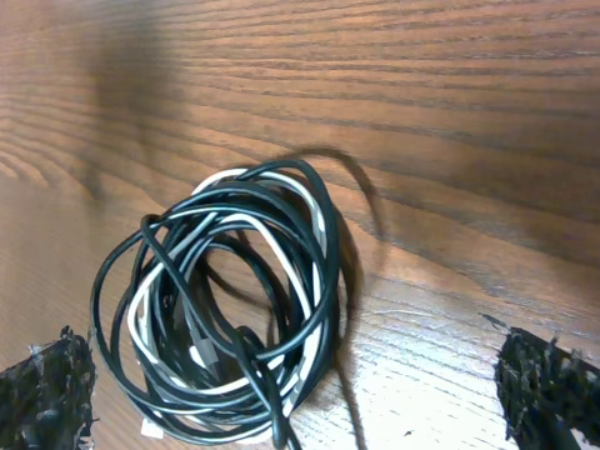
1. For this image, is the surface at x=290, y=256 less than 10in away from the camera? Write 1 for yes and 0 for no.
1
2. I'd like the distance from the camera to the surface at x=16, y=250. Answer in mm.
350mm
